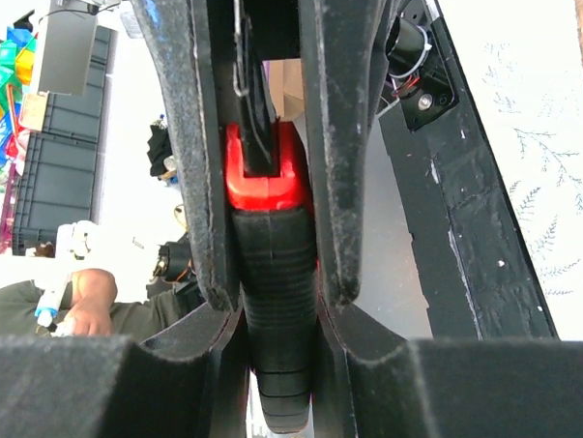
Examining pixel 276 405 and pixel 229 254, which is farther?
pixel 276 405

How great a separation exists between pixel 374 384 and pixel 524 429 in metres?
0.016

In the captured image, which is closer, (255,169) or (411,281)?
(255,169)

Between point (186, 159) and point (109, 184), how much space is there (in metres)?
2.312

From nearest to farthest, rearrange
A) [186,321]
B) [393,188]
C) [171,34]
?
[171,34] → [186,321] → [393,188]

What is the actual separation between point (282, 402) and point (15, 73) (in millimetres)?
2627

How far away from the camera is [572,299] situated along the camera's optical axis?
31.8 cm

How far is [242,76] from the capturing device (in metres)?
0.063

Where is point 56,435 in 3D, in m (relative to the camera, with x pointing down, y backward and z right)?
(0.017, -0.028, -0.018)

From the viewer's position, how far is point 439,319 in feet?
1.372

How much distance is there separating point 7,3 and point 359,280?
3299mm

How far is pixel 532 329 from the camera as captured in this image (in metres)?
0.342

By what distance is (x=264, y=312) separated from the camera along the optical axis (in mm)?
84

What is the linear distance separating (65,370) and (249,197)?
4.0 centimetres

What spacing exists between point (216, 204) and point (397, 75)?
0.494 m

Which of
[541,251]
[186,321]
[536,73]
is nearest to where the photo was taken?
[186,321]

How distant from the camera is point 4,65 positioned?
6.737ft

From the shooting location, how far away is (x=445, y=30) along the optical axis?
1.525ft

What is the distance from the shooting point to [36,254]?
192.0 cm

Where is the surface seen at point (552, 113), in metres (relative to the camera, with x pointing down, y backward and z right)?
(-0.097, -0.352, 0.241)

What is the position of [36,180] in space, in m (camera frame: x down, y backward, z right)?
(-0.200, -1.922, -1.317)

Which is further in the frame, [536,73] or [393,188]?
[393,188]

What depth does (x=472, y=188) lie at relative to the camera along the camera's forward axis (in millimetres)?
410
